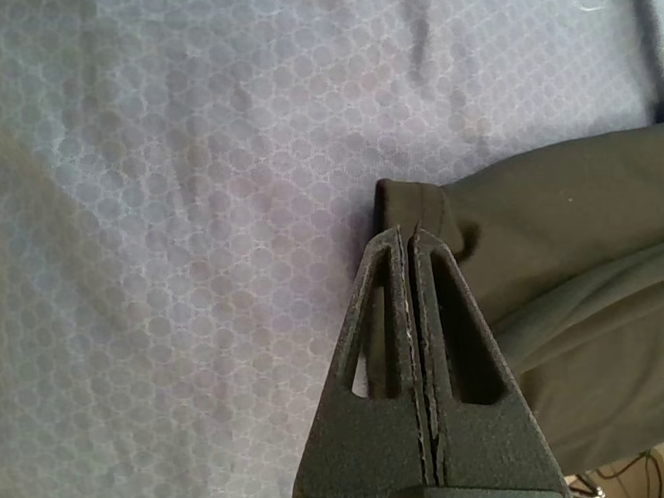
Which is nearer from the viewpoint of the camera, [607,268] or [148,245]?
[148,245]

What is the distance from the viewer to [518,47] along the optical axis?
20.5 cm

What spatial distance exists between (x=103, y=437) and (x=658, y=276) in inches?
10.11

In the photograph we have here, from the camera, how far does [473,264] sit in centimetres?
19.0

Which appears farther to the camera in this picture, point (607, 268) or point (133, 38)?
point (607, 268)

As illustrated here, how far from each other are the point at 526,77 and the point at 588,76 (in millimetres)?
43

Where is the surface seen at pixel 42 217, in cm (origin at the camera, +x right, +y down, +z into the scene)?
(-8.9, -1.0, 16.1)

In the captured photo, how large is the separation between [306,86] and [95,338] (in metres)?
0.104

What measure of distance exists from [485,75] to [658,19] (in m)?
0.116

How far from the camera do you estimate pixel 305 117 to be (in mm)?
166

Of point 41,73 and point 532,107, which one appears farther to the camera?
point 532,107

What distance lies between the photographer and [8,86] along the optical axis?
0.511 feet

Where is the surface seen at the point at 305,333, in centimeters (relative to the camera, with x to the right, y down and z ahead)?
(-0.9, 3.0, 17.5)

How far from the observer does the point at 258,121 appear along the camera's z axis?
16.1 cm

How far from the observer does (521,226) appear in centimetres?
20.2

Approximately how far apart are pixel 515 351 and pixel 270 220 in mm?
117

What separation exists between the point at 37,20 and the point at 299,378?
0.136 meters

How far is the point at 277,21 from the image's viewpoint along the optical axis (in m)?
0.159

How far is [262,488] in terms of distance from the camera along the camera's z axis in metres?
0.187

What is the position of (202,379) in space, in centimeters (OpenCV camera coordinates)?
(-4.3, 4.3, 16.7)

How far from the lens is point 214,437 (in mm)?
174
